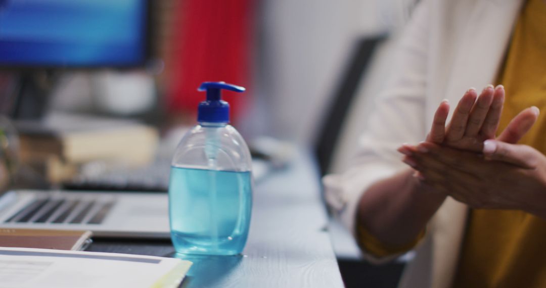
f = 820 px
<question>What's the biggest dimension of the blue pump dispenser seen at (x=211, y=182)? Measure in inches. Leave out the unit.</question>
<answer>6.8</answer>
<question>From this photo, how wide is the blue pump dispenser seen at (x=211, y=182)? Measure in inches. Leave out the unit.</question>
<answer>3.2</answer>
<question>the bottle cap, width
Measure in inches. Leave out the unit.</question>
<answer>1.7</answer>
<question>From the camera, how far is the bottle cap? Measure in inches. Leave out the unit.</question>
<answer>31.8</answer>
<question>I'm curious how long the book seen at (x=83, y=143) is. Measure in inches. Leave out the unit.</question>
<answer>8.8</answer>
<question>The book seen at (x=83, y=143) or the blue pump dispenser seen at (x=211, y=182), which one's closer?</question>
<answer>blue pump dispenser</answer>
